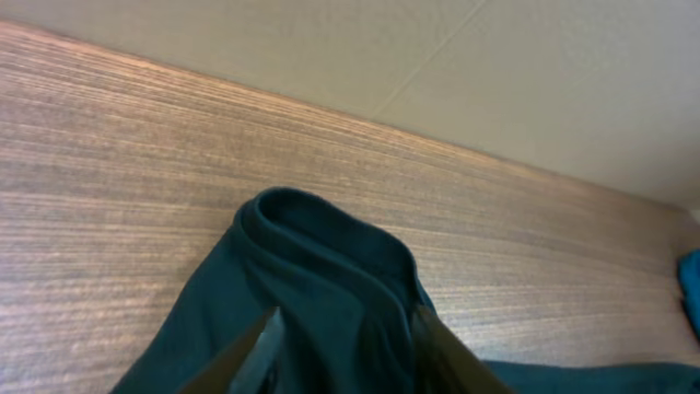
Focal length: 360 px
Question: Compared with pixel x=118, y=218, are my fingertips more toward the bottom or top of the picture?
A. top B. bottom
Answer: B.

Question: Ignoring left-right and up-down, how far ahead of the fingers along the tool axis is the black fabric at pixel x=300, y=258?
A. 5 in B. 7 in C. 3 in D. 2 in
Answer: C.

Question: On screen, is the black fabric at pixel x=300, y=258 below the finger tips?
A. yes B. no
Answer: B.

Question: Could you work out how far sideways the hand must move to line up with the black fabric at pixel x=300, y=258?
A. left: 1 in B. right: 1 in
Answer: A.

